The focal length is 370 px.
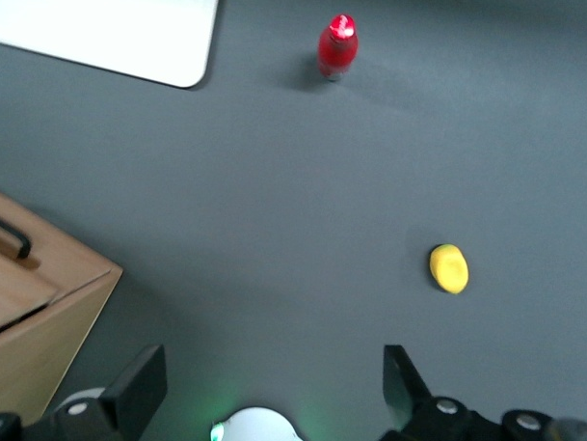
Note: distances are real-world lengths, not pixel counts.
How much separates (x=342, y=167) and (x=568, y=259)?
1.372 feet

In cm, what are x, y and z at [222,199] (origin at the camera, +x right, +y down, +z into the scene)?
(-12.0, -3.6, 62.6)

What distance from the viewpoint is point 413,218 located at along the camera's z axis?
623 mm

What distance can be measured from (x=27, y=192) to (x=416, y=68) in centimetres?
68.0

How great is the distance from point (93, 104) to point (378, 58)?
46.6cm

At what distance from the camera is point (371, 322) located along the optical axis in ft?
2.155

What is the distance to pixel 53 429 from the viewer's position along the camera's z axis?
0.302 ft

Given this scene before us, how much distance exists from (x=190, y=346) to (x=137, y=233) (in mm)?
227

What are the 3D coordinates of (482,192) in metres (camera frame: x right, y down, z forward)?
(0.313, -0.046, 0.613)

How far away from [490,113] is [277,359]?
55.3 centimetres

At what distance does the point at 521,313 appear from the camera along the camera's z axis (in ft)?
2.121

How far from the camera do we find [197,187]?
62.4 cm

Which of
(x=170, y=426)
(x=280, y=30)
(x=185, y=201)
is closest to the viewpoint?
(x=280, y=30)

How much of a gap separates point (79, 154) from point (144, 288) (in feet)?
0.824

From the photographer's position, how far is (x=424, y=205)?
0.619 metres

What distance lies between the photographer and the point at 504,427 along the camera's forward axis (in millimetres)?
94

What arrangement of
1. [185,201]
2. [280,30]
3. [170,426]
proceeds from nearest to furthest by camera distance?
1. [280,30]
2. [185,201]
3. [170,426]

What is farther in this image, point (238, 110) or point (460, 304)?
point (460, 304)

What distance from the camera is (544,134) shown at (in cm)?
59.4

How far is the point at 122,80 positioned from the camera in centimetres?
59.8

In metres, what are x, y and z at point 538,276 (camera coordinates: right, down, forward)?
(0.423, 0.097, 0.634)

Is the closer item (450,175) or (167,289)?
(450,175)
